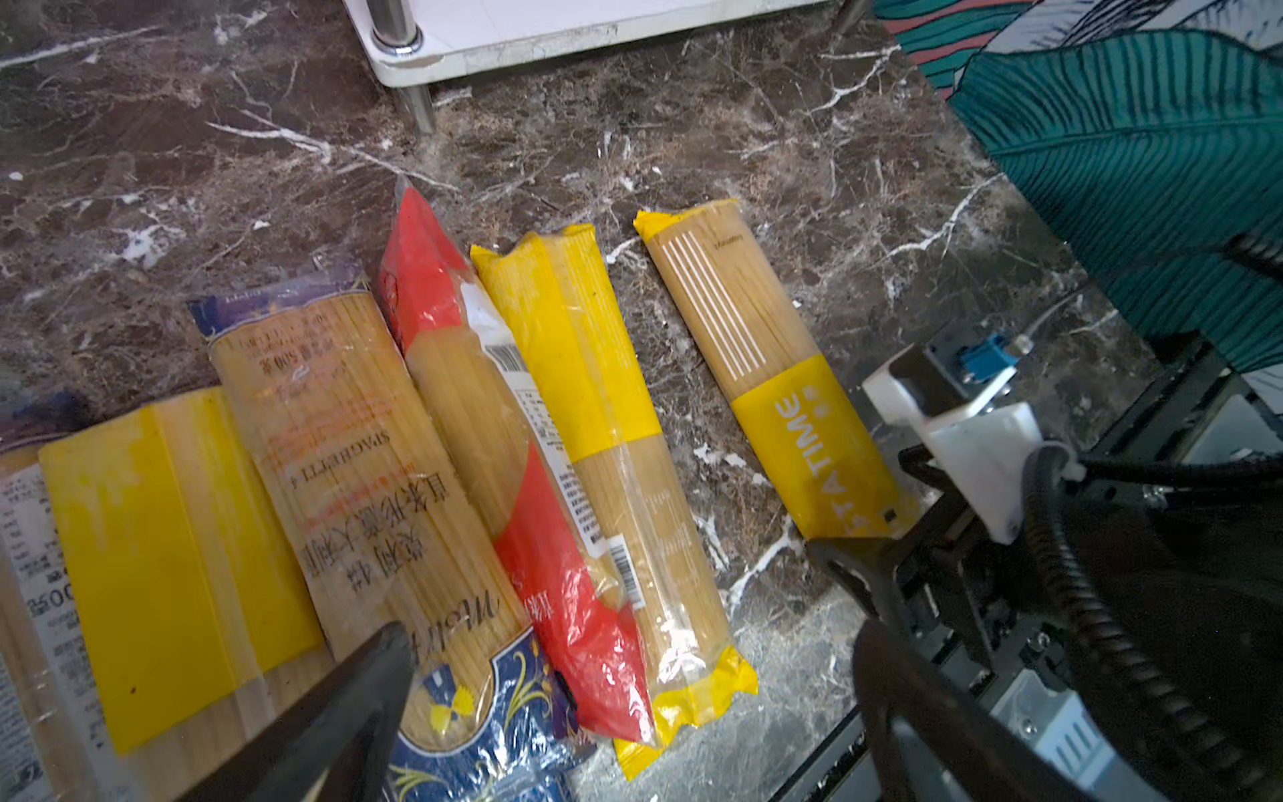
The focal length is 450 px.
The longest measurement of the red-ended pack at [465, 363] is around 27.6 centimeters.
Of the red-ended pack at [465, 363] and the pasta pack at [385, 530], the one farther from the camera is the red-ended pack.
